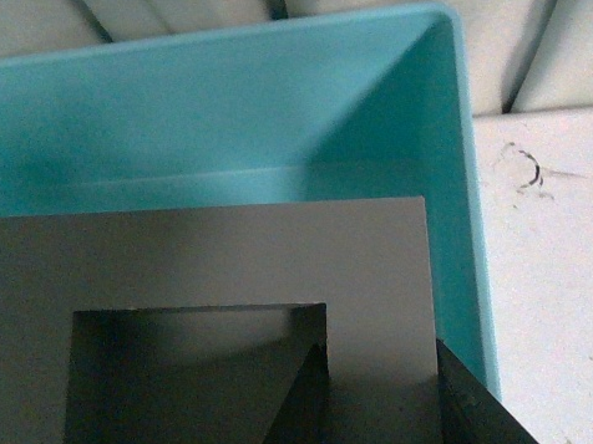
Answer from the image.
how far away is the spot at pixel (203,122) from the box at (466,188)
5.6 inches

What depth would a depth sensor at the camera report for the box at (466,188)?
6.4 inches

depth from camera for the spot at pixel (481,264)
5.8 inches

Please tell me whether the spot at pixel (442,83) or the spot at pixel (386,323) is farther from the camera.
the spot at pixel (442,83)

How much distance separates the camera from the spot at pixel (292,294)?
3.5 inches

Measure the spot at pixel (481,264) to the spot at pixel (16,409), straight line.
4.9 inches

How far from the camera would you say the spot at pixel (16,409) is?
3.6 inches

